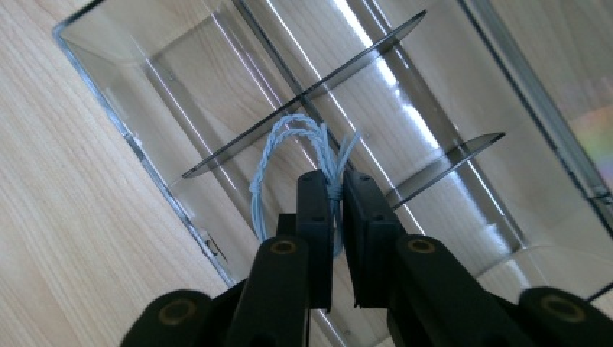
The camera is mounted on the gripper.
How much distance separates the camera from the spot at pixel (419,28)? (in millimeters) 148
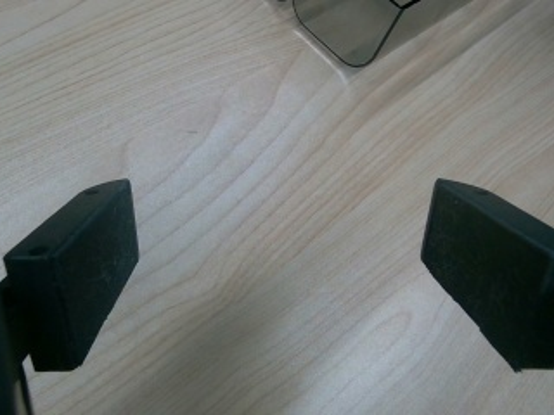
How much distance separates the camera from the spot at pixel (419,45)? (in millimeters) 231
